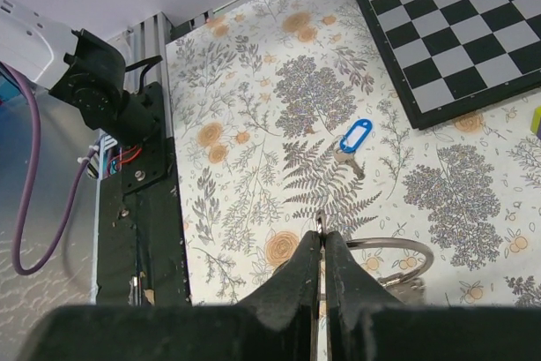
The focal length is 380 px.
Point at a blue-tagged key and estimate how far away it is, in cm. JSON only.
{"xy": [359, 131], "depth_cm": 44.2}
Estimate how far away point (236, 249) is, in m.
0.422
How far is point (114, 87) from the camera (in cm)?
46.0
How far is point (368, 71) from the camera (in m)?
0.483
